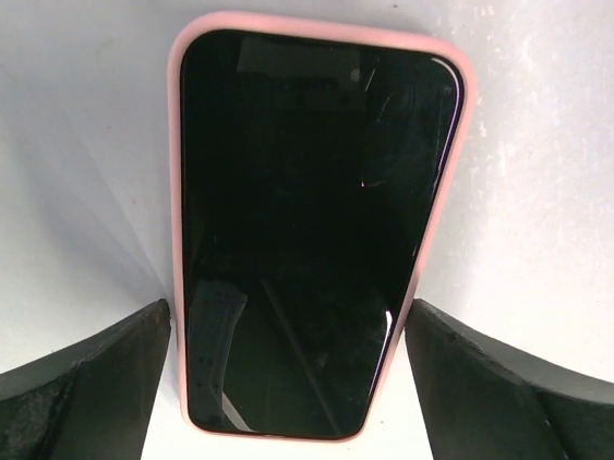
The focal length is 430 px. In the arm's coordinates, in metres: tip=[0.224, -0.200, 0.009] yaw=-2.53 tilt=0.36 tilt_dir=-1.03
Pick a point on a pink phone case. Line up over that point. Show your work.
Pink phone case: pixel (253, 22)
Spot straight below the gripper: (284, 310)
Offset right in the image ≈ -0.006 m
Offset up in the image ≈ 0.089 m
Image right, in the arm's axes = (cos(yaw), sin(yaw)) = (cos(-2.53), sin(-2.53)) = (-0.819, -0.574)
Image up, in the arm's axes = (-sin(yaw), cos(yaw)) = (0.574, -0.819)
Move = offset right · image right + offset up · image up = -0.006 · (-0.819, -0.574) + 0.089 · (0.574, -0.819) = (0.056, -0.069) m
Goal = tip + move = (0.224, -0.200) + (0.056, -0.069) = (0.280, -0.269) m
Distance to move = √(0.056² + (-0.069)²) = 0.089 m
Lined up before the move (within 0.02 m)? 0.089 ≥ 0.02, so no
